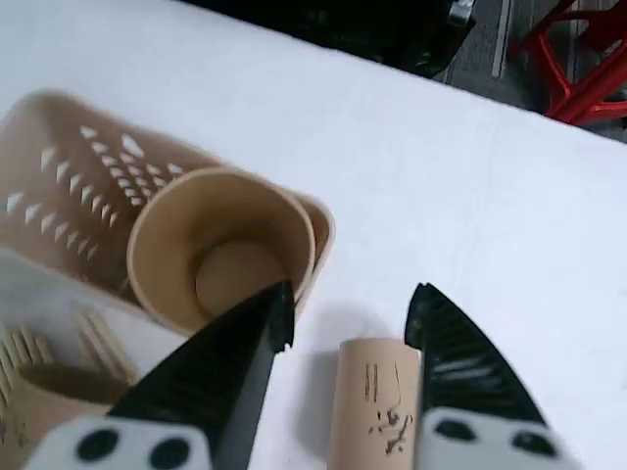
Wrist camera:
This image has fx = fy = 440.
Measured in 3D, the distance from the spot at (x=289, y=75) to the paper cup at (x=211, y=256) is 18 centimetres.
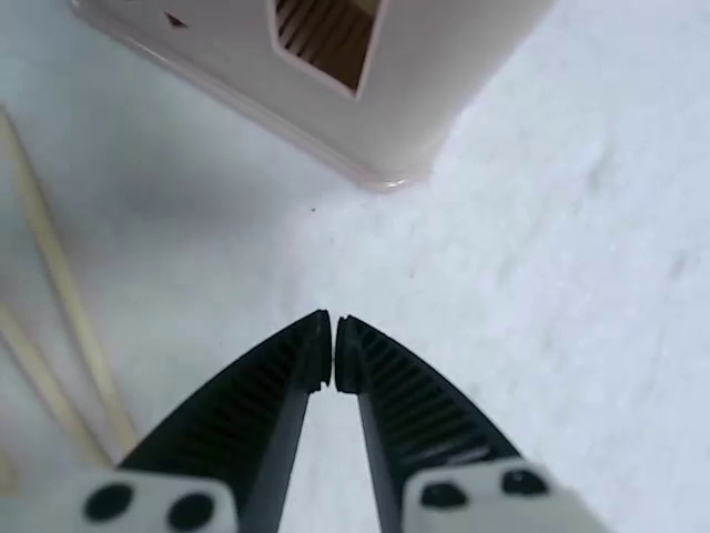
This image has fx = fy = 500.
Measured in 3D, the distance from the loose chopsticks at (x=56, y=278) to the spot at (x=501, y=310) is 16 centimetres.
